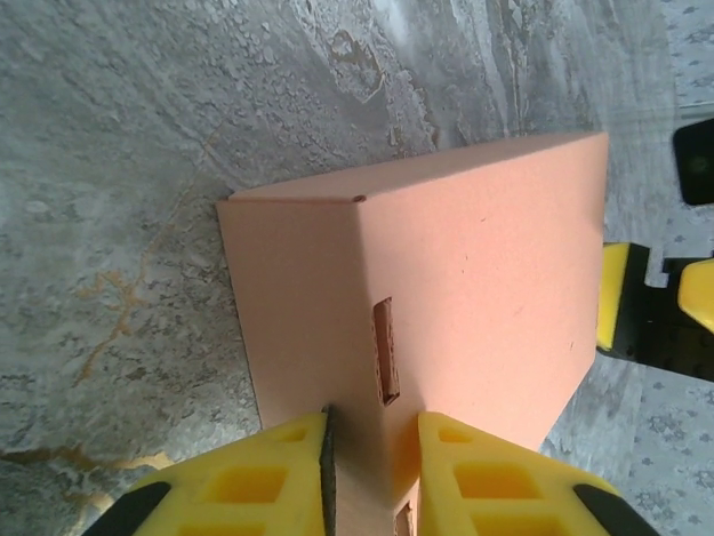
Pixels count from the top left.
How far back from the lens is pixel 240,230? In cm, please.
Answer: Looks like 9.2 cm.
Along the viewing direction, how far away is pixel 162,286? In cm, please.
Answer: 8.9 cm or so.
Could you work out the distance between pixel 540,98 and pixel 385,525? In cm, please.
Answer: 21.6 cm or so.
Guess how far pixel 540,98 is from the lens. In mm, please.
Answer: Depth: 228 mm.
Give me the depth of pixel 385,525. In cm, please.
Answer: Close to 8.8 cm.
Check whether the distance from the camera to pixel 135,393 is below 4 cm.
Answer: No
